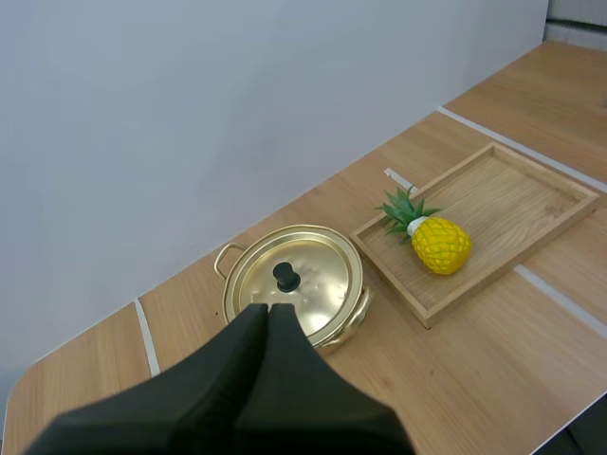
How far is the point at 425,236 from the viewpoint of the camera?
1.406 feet

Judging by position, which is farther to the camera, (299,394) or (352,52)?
(352,52)

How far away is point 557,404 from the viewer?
0.34 metres

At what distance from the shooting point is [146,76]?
41.0 cm

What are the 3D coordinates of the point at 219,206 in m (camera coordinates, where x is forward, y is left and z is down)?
(0.566, 0.139, -0.031)

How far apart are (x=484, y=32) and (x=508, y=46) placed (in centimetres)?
8.5

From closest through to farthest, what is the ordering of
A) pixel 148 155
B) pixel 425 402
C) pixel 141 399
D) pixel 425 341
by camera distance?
pixel 141 399 < pixel 425 402 < pixel 425 341 < pixel 148 155

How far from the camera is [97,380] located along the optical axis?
0.52m

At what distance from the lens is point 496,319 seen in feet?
1.33

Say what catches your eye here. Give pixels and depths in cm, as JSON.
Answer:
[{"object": "pineapple", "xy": [438, 243], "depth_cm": 41.4}, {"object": "pot", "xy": [295, 279], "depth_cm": 42.0}]

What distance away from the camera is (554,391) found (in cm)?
34.6

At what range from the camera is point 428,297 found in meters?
0.44

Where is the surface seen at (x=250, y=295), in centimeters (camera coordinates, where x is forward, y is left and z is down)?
(44.0, 7.1, 8.2)

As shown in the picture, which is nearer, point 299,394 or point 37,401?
point 299,394

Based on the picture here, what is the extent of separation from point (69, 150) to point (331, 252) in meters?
0.32

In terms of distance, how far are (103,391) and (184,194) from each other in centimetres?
29.3

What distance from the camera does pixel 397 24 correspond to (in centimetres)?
53.2

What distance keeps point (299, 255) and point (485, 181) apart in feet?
0.94
